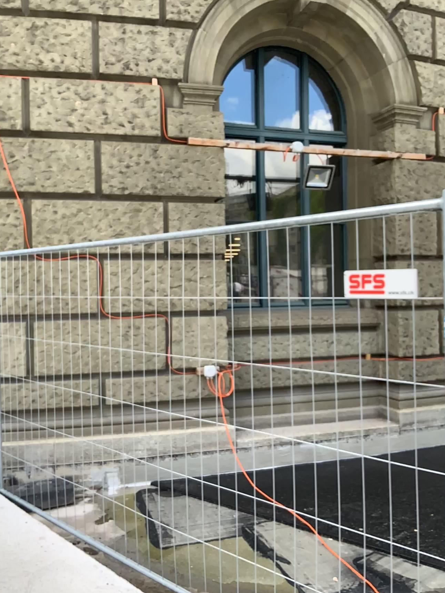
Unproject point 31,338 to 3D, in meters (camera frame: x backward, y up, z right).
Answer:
(-4.62, -0.35, -1.59)

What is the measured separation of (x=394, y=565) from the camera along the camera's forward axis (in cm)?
309

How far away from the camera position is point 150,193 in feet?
15.8

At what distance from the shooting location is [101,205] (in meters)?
4.72

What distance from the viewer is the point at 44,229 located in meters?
4.63

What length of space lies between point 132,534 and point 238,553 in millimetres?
776

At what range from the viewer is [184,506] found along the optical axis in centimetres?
415

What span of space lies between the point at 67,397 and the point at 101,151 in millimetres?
2114

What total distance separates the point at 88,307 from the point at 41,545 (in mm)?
1991

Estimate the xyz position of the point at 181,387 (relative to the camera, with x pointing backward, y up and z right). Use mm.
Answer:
(-4887, -797, -358)

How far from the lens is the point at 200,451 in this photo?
15.8 feet

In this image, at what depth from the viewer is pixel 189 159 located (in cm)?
487

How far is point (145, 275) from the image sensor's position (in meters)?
4.73

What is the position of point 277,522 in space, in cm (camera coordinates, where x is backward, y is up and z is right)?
(-390, -157, 38)

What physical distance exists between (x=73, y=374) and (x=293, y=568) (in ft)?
7.88

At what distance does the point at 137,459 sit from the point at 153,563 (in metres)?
1.43

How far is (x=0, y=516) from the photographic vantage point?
351 centimetres

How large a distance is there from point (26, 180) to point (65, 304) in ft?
3.55
